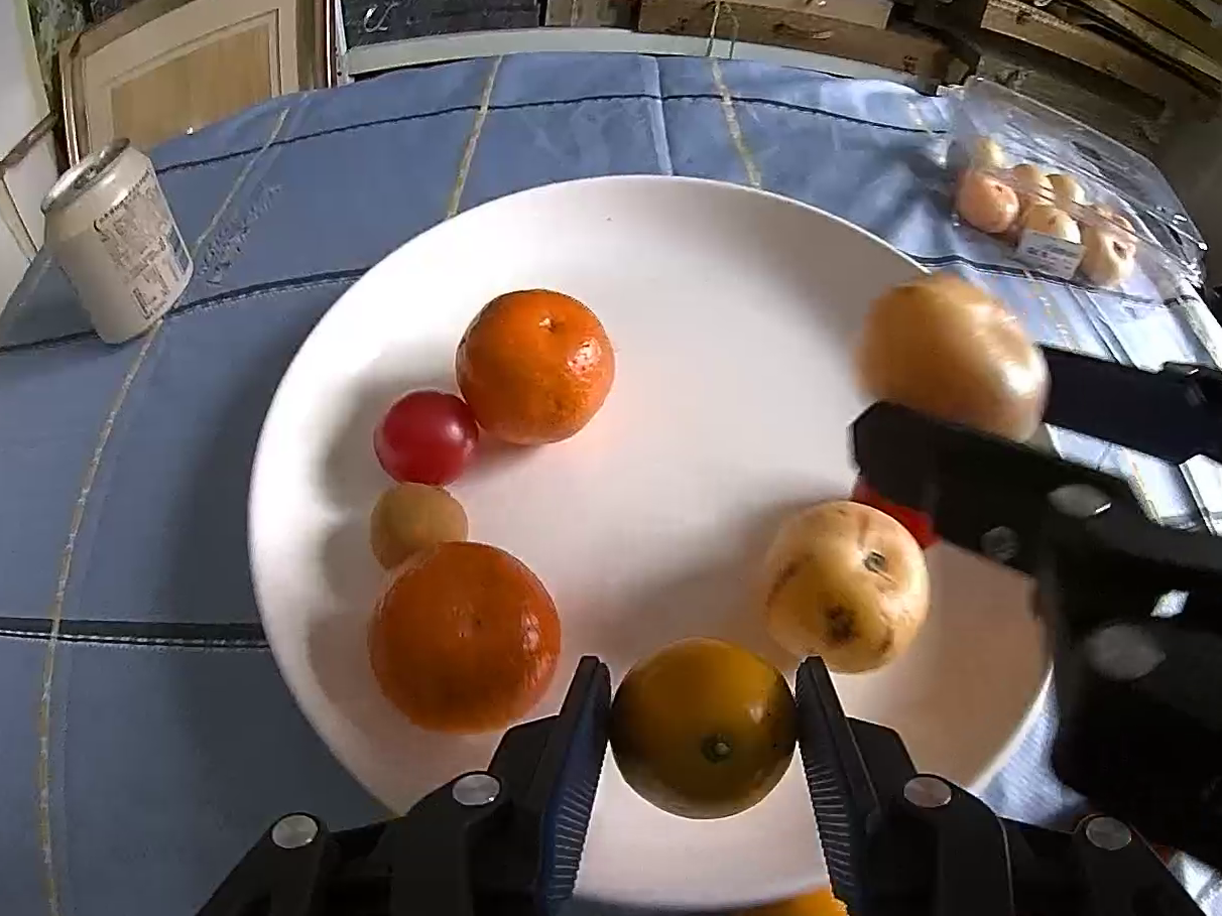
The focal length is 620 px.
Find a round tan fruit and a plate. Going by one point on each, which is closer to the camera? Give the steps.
Round tan fruit: pixel (849, 583), depth ≈ 14.1 cm
Plate: pixel (731, 296), depth ≈ 23.7 cm
Compare the depths: 14.1 < 23.7
Closer to the camera: round tan fruit
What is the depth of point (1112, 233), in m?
0.30
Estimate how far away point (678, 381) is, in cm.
21.5
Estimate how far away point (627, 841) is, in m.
0.13
